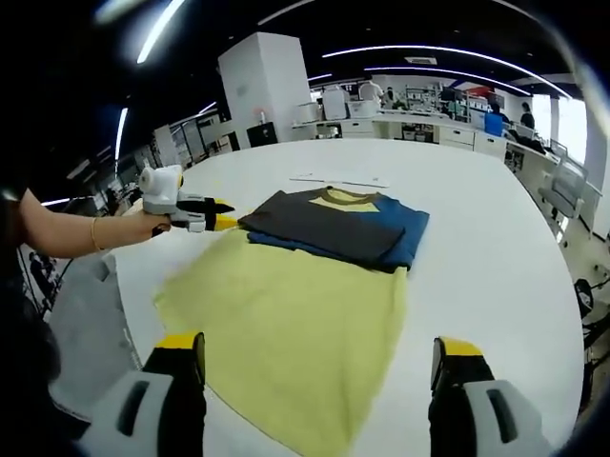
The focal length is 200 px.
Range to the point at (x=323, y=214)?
Approximately 0.377 metres.
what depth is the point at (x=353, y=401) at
Approximately 0.134 metres.
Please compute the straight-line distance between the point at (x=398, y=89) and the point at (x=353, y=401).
That's roughly 7.101 metres.
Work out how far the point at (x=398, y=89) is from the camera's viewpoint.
Maybe 4.497 metres.
